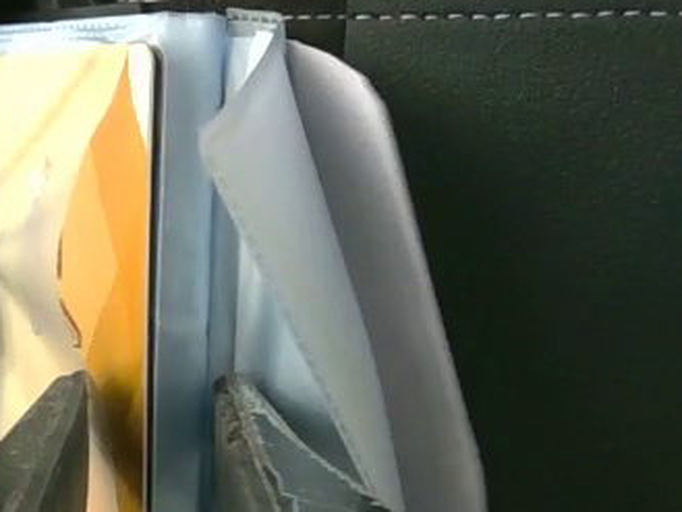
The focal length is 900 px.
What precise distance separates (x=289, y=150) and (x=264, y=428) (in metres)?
0.041

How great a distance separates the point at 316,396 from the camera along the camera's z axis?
135 millimetres

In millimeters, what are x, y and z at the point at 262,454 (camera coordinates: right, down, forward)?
(-9, 23, 105)

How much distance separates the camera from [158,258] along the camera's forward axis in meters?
0.134

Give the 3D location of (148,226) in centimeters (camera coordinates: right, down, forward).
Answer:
(-2.9, -0.4, 13.3)

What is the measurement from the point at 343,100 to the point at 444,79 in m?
0.018

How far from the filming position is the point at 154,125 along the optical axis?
0.130 meters

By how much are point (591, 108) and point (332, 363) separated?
54 mm

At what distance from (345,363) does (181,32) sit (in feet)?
0.179

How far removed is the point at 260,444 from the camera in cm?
10.9

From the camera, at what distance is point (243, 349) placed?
141 millimetres

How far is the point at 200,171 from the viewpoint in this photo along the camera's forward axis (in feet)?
0.434

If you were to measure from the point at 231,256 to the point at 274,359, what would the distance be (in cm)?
1.7

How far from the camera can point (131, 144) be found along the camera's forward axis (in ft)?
0.435

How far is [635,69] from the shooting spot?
14.0 centimetres

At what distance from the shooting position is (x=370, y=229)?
0.463 ft

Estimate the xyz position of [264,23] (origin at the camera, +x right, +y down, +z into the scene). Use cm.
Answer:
(-1.2, -3.4, 13.3)

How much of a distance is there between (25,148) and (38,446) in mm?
69
